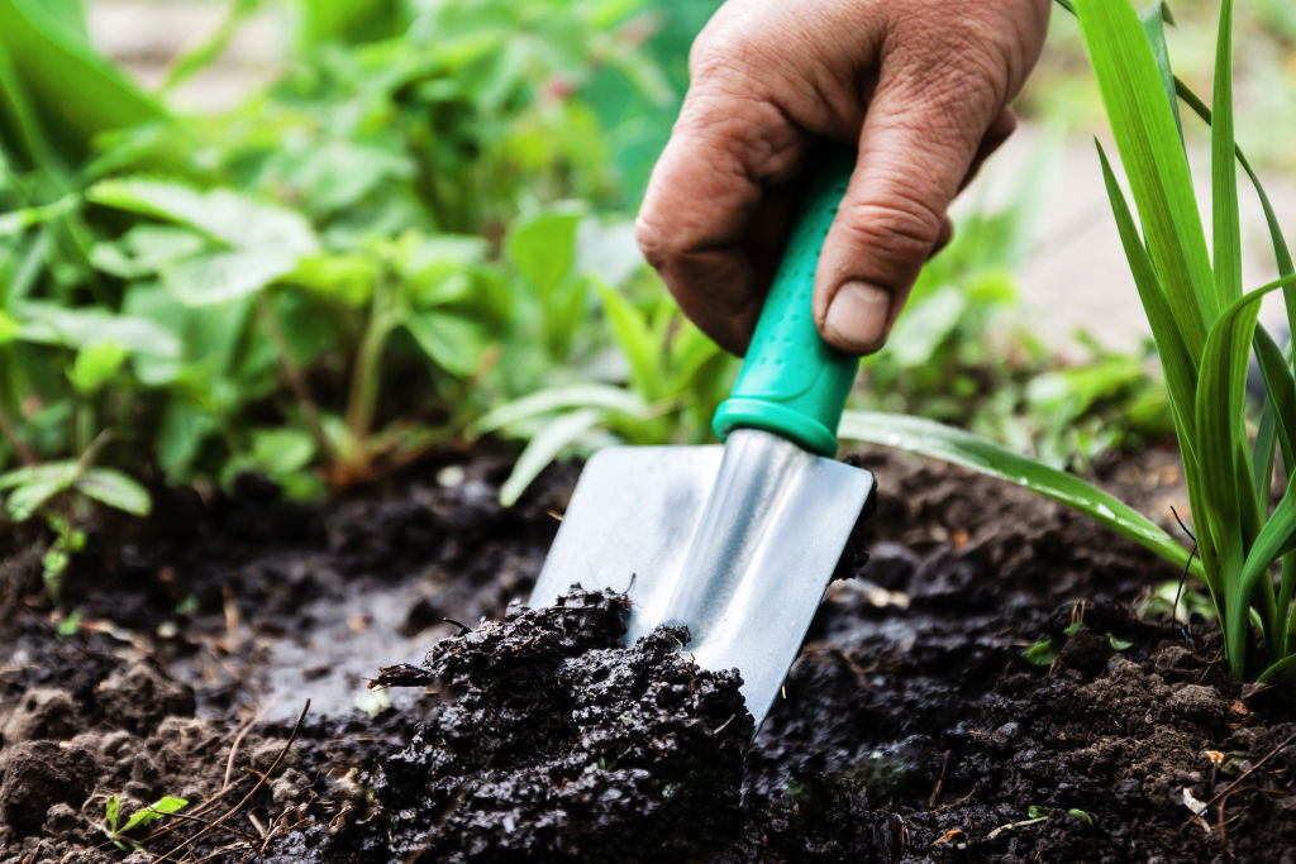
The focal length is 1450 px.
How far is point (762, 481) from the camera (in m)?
0.457
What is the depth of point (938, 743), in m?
0.451
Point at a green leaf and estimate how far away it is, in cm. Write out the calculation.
Pixel: (1011, 473)
Edge pixels: (848, 411), (1197, 563)
Size in pixels = sqrt((1197 - 848)**2 + (563 - 411)**2) = 381 px
Physical size ~ 12.2 cm
Depth = focal length * physical size / size in pixels = 1450 * 12.2 / 381 = 46.4 cm
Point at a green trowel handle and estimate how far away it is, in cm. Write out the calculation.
Pixel: (792, 338)
Edge pixels: (778, 434), (830, 152)
Size in pixels = sqrt((830 - 778)**2 + (434 - 152)**2) = 287 px
Physical size ~ 9.3 cm
Depth = focal length * physical size / size in pixels = 1450 * 9.3 / 287 = 47.0 cm
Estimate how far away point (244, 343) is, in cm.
67.9
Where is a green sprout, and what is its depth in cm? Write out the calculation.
Pixel: (138, 817)
Edge pixels: (105, 831), (186, 801)
Size in pixels = sqrt((186 - 105)**2 + (831 - 801)**2) = 86 px
Physical size ~ 2.6 cm
Depth = focal length * physical size / size in pixels = 1450 * 2.6 / 86 = 43.8 cm
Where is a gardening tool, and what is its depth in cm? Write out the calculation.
Pixel: (733, 496)
Edge pixels: (686, 652), (849, 158)
Size in pixels = sqrt((849 - 686)**2 + (652 - 158)**2) = 520 px
Physical size ~ 16.5 cm
Depth = focal length * physical size / size in pixels = 1450 * 16.5 / 520 = 46.0 cm
